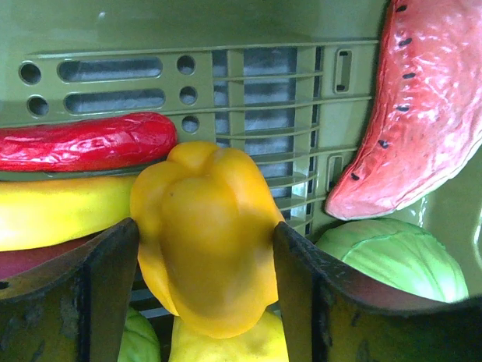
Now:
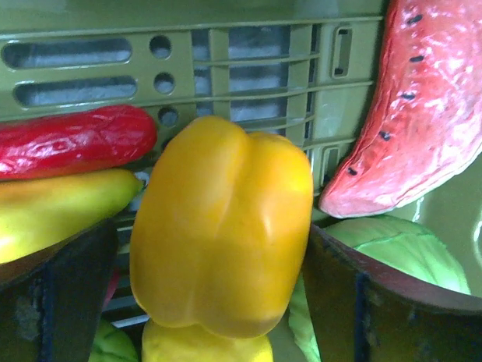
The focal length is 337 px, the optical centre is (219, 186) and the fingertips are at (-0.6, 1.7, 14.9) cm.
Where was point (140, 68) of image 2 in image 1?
[168, 82]
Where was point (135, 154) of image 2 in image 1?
[158, 152]
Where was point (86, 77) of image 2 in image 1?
[123, 89]
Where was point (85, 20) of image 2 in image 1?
[124, 42]
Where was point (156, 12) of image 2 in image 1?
[183, 36]
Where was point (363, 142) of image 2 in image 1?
[364, 150]
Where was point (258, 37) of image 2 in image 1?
[270, 57]
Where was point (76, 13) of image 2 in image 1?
[117, 37]
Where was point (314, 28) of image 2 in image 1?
[317, 50]
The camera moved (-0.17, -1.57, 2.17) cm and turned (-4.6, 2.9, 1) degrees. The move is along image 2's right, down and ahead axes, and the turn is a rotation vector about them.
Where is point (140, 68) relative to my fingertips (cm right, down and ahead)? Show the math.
Match in image 1: (168, 82)
Lens distortion: small
Without the rotation = (168, 82) rotated by (4.6, -2.9, -1) degrees = (147, 52)
Disparity in y = 52 - 68 = -16 px
Pixels from centre = 52 - 186 = -134 px
Depth = (focal length · move down - pixels from centre · move ahead) / disparity = (337 · (-1.57) - (-134) · 2.17) / (-16) = (-529.09 - (-290.78)) / (-16) = -238.31 / (-16) = 14.9 cm
Right of the camera = (x - centre x) · depth / focal length = (140 - 219) · 14.9 / 337 = -3.5 cm
Down from the camera = (y - centre y) · depth / focal length = (68 - 186) · 14.9 / 337 = -5.2 cm
From the fingertips = (right, down, depth) - fingertips = (-3.5, -5.2, 14.9) - (-0.6, 1.7, 14.9) = (-2.9, -6.9, 0.0) cm
Would the fingertips close on that exact spot? no
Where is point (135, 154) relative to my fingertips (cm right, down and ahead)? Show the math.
Match in image 1: (158, 152)
Lens distortion: small
Without the rotation = (158, 152) rotated by (4.6, -2.9, -1) degrees = (139, 125)
Disparity in y = 125 - 154 = -29 px
Pixels from centre = 125 - 186 = -61 px
Depth = (focal length · move down - pixels from centre · move ahead) / disparity = (337 · (-1.57) - (-61) · 2.17) / (-29) = (-529.09 - (-132.37)) / (-29) = -396.72 / (-29) = 13.7 cm
Right of the camera = (x - centre x) · depth / focal length = (135 - 219) · 13.7 / 337 = -3.4 cm
Down from the camera = (y - centre y) · depth / focal length = (154 - 186) · 13.7 / 337 = -1.3 cm
From the fingertips = (right, down, depth) - fingertips = (-3.4, -1.3, 13.7) - (-0.6, 1.7, 14.9) = (-2.8, -3.0, -1.2) cm
Would the fingertips close on that exact spot? no
